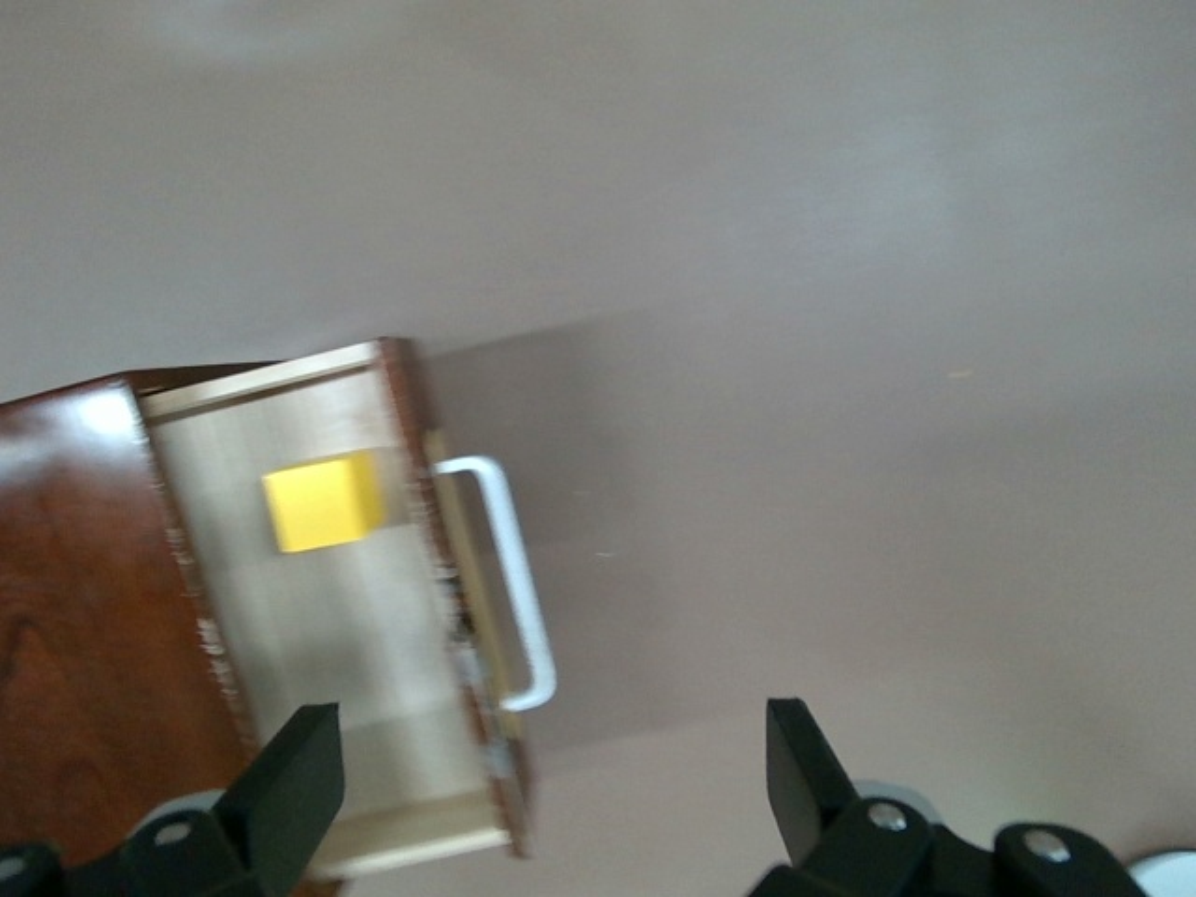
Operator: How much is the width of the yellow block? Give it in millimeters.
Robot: 64
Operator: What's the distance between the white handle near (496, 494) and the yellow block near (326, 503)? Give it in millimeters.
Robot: 102
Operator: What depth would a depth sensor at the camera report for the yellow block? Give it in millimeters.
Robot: 429
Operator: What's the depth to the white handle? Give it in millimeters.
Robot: 464
